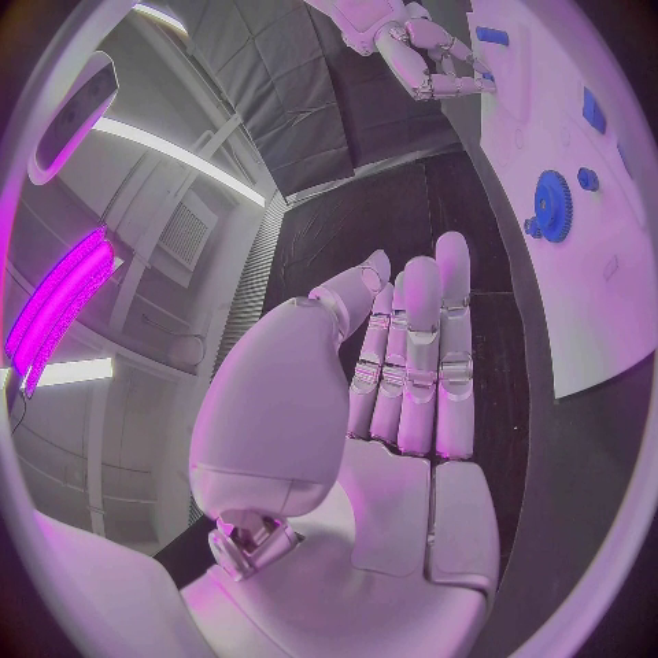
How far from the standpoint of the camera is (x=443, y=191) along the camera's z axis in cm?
72.5

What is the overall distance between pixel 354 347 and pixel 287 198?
1.230 metres

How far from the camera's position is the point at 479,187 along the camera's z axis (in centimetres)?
63.7

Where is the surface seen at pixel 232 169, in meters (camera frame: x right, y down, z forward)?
(-1.277, -1.646, 1.846)

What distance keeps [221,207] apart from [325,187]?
1394 millimetres

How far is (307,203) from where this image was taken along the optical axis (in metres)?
1.214

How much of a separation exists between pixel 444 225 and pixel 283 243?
979 mm

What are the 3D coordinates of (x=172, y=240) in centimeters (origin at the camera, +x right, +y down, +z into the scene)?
(-150.7, -67.7, 129.4)

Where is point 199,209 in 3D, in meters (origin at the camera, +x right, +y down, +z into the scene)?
(-1.391, -1.017, 1.505)

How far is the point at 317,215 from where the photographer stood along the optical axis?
3.630 ft

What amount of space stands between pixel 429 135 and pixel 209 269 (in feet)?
6.645

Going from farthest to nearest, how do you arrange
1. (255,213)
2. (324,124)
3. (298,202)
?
(255,213) → (298,202) → (324,124)

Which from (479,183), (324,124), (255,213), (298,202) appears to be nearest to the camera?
(479,183)

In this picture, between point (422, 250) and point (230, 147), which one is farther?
point (230, 147)

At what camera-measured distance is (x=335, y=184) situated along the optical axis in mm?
1137

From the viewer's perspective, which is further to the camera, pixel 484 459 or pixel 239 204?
pixel 239 204

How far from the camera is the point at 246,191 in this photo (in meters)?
1.436

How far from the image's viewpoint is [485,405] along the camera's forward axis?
1.573 feet

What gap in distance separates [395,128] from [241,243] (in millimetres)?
1436

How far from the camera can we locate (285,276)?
1064mm

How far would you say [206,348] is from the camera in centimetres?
133.0

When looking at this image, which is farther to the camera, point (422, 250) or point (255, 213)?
point (255, 213)

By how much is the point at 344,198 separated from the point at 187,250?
5.068 feet
